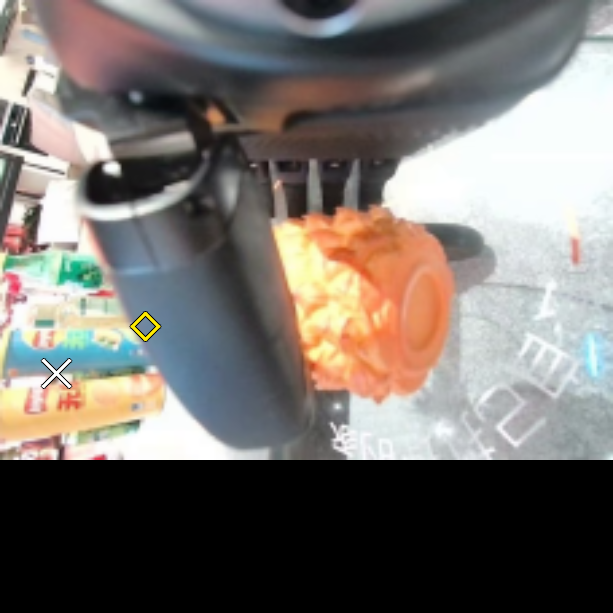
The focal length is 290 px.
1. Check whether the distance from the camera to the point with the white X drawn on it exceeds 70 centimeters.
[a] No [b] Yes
[a] No
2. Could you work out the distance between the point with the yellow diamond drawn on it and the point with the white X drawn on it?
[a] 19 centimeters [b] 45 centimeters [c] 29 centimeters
[b] 45 centimeters
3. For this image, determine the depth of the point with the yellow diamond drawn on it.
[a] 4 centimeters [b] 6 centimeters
[b] 6 centimeters
